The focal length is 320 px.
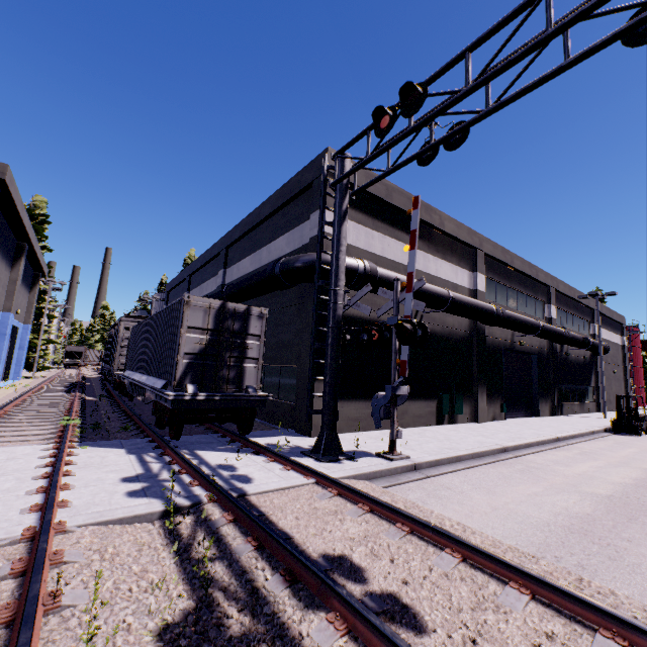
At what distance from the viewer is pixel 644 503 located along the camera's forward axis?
7.32m

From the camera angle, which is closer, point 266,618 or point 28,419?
point 266,618

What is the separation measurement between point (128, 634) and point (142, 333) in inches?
551

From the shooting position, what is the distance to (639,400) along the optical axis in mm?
48625

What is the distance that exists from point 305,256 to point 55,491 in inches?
343

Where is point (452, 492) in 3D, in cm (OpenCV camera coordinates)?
(290, 381, 729)

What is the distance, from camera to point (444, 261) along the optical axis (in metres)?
17.3

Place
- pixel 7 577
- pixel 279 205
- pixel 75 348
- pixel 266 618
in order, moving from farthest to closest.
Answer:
1. pixel 75 348
2. pixel 279 205
3. pixel 7 577
4. pixel 266 618

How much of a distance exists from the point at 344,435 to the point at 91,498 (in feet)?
26.7

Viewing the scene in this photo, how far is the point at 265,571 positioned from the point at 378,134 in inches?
335

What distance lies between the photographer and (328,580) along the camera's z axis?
131 inches

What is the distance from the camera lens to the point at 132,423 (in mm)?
11594

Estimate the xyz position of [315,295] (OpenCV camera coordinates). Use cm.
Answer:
(-22, -82, 953)

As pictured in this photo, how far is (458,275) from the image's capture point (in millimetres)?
17984

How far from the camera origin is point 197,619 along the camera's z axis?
3.12 m

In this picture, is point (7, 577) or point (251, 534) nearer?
point (7, 577)

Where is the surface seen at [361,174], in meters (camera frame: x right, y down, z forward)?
(1.59, -6.26, 13.59)

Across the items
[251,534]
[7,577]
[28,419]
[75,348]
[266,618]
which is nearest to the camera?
[266,618]

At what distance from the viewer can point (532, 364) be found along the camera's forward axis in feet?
76.7

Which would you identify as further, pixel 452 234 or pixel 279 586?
pixel 452 234

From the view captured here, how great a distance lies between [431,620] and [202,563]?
8.58 feet

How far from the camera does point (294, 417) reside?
488 inches

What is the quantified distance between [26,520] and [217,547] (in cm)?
271
